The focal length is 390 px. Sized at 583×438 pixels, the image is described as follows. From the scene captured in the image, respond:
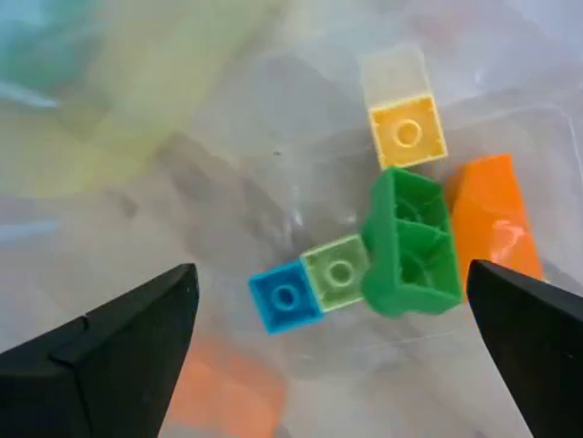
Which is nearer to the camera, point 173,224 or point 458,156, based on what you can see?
point 458,156

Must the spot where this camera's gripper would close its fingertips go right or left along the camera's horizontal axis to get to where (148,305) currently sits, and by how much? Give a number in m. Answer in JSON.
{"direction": "left", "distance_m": 0.042}

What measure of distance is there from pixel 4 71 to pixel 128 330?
0.909 feet

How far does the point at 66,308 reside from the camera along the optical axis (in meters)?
0.265

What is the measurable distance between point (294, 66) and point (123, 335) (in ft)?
0.627

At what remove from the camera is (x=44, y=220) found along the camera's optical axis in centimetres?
26.5

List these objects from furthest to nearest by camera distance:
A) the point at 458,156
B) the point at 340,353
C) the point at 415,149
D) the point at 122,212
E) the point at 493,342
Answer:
the point at 122,212, the point at 340,353, the point at 458,156, the point at 415,149, the point at 493,342

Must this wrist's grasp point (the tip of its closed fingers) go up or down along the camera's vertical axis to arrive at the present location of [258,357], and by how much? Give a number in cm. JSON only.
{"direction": "down", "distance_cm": 6.5}

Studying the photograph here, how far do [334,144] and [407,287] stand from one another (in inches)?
4.00

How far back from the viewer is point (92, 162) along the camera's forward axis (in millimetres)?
255

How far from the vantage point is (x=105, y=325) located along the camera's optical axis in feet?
0.233

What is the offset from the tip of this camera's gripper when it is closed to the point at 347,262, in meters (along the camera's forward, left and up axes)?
(0.095, -0.015, -0.004)

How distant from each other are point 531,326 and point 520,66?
0.172 m

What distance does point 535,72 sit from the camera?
0.655ft

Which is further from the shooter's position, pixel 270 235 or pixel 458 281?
pixel 270 235

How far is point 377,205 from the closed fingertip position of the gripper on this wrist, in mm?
87

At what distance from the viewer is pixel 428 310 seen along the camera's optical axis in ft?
0.550

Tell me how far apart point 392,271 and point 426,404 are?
11.4 cm

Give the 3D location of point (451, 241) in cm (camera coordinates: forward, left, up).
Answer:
(17.3, -7.1, -1.0)

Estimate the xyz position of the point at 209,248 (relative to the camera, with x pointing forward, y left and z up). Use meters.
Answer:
(0.243, 0.050, -0.018)

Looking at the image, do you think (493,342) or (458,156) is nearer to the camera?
(493,342)

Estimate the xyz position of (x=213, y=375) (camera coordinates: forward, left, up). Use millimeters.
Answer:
(246, 48, -97)

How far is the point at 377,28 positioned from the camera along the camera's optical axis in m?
0.214

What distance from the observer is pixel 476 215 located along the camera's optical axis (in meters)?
0.178

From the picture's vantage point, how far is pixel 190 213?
24.4 cm

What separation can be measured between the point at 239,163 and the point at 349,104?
7.2cm

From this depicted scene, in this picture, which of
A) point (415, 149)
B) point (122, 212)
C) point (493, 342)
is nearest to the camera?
point (493, 342)
